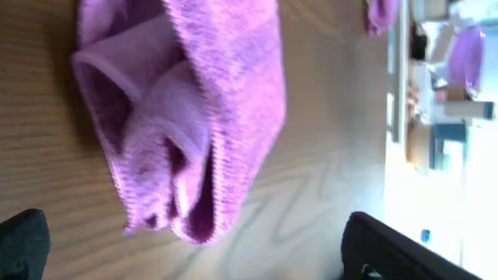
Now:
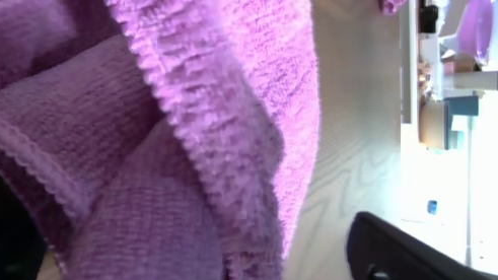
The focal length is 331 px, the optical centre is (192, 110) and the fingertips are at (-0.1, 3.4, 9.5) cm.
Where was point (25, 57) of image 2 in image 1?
[107, 27]
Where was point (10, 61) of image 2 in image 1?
[99, 28]
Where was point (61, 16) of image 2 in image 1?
[124, 6]
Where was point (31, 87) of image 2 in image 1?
[111, 42]
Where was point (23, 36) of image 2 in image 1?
[107, 15]
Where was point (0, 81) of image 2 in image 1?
[94, 38]
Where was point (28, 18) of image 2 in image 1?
[110, 6]
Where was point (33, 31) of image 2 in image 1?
[112, 13]
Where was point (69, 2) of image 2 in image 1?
out of view
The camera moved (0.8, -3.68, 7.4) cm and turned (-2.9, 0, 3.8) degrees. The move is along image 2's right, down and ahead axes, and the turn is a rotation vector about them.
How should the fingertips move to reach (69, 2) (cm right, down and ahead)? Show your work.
Same point in image 1: out of view, so can't triangulate
Depth by eye ≈ 9.7 cm
Right of the camera = (x − centre x) × depth ÷ focal length = (69 − 192) × 9.7 ÷ 331 = -3.6 cm
Down from the camera = (y − centre y) × depth ÷ focal length = (2 − 110) × 9.7 ÷ 331 = -3.2 cm
From the fingertips = (right, down, depth) − fingertips = (-3.6, -3.2, 9.7) − (-0.1, 3.4, 9.5) = (-3.5, -6.6, 0.2) cm
Between the fingers? no
